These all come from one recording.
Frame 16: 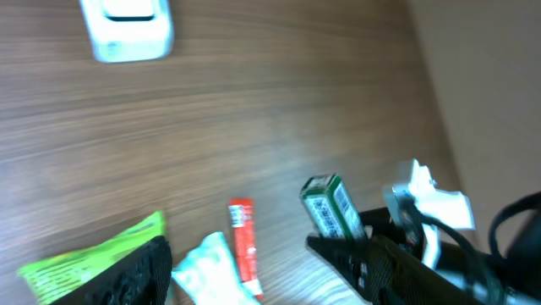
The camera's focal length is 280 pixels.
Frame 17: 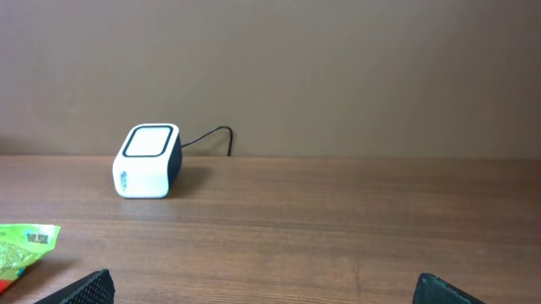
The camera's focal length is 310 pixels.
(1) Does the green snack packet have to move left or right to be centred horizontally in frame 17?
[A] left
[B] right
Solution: B
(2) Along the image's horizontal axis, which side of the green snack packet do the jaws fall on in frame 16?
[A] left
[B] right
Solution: B
